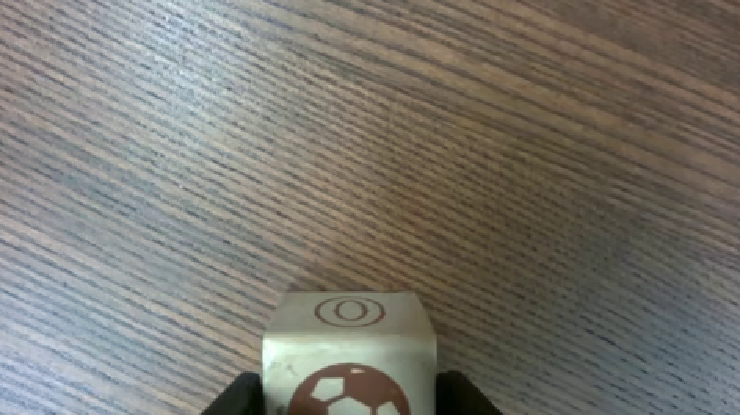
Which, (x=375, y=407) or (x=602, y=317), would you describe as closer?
(x=375, y=407)

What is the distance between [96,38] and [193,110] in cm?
2.6

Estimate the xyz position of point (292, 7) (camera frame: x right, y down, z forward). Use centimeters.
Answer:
(-1.7, -4.3, 10.9)

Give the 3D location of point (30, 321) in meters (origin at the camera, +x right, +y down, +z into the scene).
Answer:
(-0.080, 0.027, 0.116)

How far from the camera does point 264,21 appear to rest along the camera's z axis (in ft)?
0.359

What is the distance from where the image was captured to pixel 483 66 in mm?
112

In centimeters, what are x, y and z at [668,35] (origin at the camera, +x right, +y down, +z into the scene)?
(6.5, -3.7, 11.3)

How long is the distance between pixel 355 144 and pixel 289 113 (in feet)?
0.052

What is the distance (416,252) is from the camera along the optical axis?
0.382 feet

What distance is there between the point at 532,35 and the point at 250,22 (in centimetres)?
6.1

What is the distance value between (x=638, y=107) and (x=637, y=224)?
26 millimetres

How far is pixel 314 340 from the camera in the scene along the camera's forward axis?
0.280 ft

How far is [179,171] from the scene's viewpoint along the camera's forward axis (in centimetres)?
11.3

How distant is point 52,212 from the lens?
0.113m

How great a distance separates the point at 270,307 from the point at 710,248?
10.4 cm

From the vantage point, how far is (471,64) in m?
0.111

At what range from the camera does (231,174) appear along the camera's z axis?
113 millimetres

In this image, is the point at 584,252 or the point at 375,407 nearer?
the point at 375,407

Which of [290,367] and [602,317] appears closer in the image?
[290,367]

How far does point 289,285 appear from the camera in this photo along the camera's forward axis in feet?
0.383
